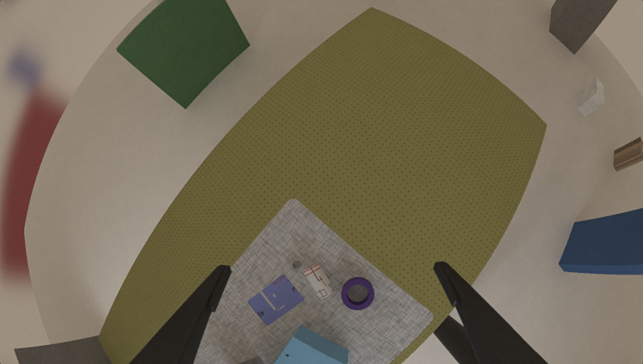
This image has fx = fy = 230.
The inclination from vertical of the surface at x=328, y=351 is 1°.
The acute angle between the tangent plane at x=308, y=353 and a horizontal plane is 0°.
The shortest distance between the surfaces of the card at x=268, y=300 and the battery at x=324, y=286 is 2.8 cm.
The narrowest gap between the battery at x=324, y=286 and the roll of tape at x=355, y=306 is 1.0 cm.
